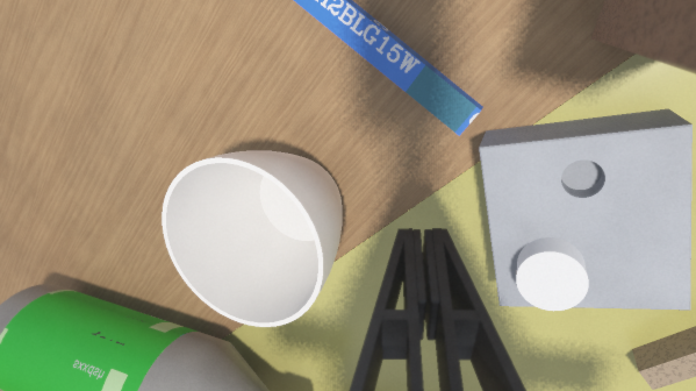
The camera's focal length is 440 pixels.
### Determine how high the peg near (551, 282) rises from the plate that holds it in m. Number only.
0.011

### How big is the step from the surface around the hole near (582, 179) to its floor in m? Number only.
0.008

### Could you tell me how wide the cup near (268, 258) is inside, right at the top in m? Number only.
0.067

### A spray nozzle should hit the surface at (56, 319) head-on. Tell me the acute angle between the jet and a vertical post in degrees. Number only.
75

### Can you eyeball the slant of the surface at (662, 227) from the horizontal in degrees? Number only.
0

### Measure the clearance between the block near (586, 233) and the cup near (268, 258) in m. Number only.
0.058

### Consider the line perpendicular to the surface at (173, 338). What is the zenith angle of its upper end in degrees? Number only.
80

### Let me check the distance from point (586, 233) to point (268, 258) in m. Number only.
0.137

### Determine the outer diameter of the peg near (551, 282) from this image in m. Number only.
0.022

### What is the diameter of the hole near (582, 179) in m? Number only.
0.013

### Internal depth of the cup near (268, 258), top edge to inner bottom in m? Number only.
0.048

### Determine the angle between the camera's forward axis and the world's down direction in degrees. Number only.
31

